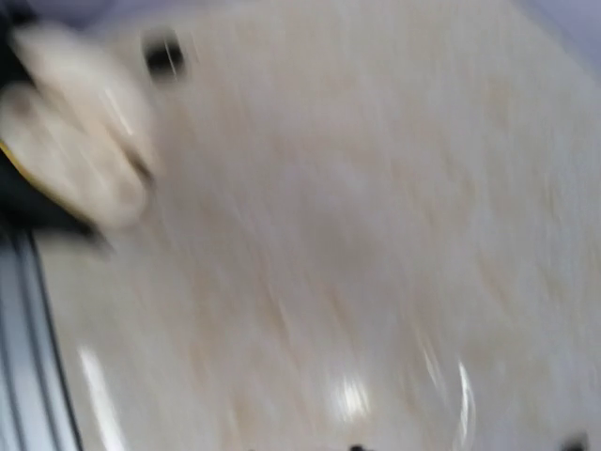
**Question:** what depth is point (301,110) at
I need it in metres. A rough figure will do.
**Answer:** Roughly 0.51m.

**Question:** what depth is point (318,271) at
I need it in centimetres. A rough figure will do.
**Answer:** Roughly 41cm.

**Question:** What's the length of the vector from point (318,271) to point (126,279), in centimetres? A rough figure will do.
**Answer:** Roughly 17cm.

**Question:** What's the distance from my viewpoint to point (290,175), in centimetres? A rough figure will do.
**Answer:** Roughly 46cm.

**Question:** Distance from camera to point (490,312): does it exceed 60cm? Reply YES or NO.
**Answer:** NO.

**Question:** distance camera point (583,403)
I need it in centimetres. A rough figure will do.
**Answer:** Roughly 35cm.

